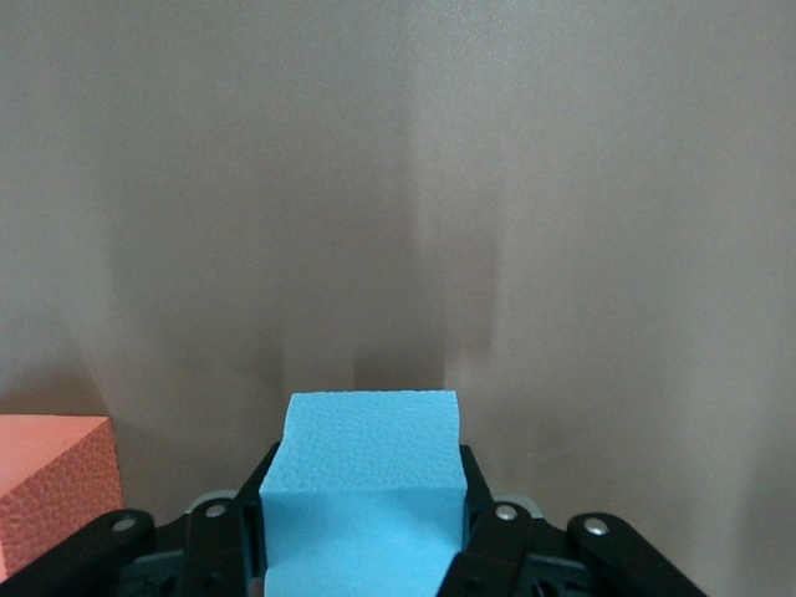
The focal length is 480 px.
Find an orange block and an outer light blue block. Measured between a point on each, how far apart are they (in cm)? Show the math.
Orange block: pixel (59, 465), depth ≈ 16.6 cm
Outer light blue block: pixel (363, 490), depth ≈ 12.3 cm
Difference in the image plane ≈ 11.0 cm
Depth difference = 16.6 − 12.3 = 4.3 cm
Total distance = √(difference in the image plane² + depth difference²) = √(11.0² + 4.3²) = 11.8 cm
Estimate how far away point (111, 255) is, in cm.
18.1
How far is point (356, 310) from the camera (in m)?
0.186
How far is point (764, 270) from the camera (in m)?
0.184
